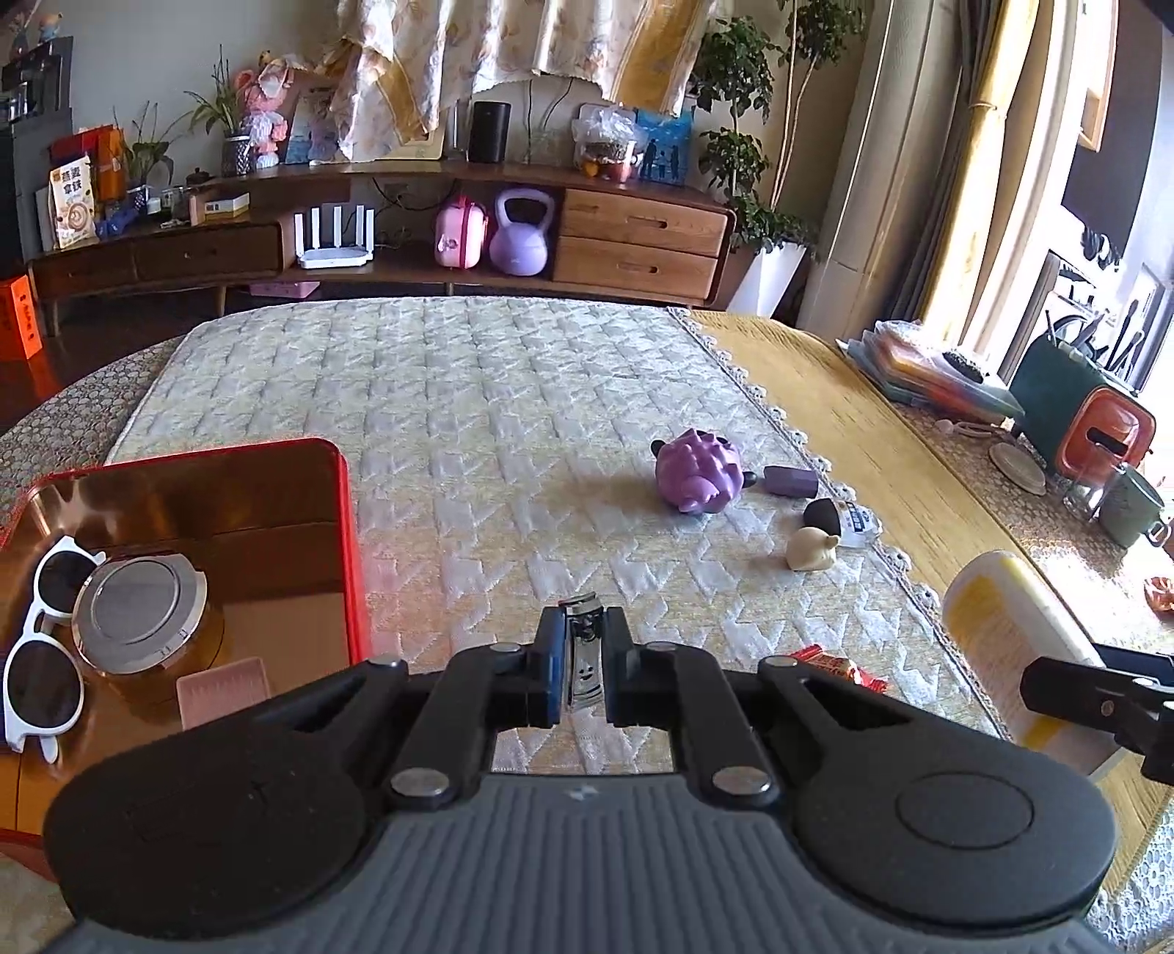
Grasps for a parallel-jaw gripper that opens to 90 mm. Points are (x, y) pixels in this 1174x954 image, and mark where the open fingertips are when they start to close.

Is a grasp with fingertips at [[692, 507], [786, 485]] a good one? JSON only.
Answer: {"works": false, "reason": "finger_hits_object"}

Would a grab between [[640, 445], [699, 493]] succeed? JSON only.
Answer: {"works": false, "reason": "finger_hits_object"}

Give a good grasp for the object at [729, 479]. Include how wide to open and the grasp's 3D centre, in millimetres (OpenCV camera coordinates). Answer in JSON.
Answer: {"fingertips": [[636, 466], [751, 509]], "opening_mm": 74, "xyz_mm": [67, -1, 322]}

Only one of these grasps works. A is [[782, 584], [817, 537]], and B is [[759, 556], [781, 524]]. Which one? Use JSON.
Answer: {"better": "A", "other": "misses"}

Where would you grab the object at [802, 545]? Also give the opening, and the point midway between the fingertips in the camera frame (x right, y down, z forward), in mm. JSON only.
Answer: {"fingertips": [[778, 541], [834, 581]], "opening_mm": 42, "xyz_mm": [131, 42, 300]}

